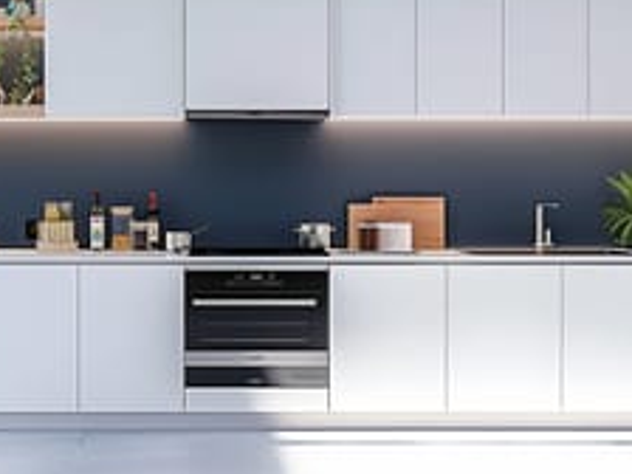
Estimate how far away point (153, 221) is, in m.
7.949
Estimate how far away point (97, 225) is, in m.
7.863
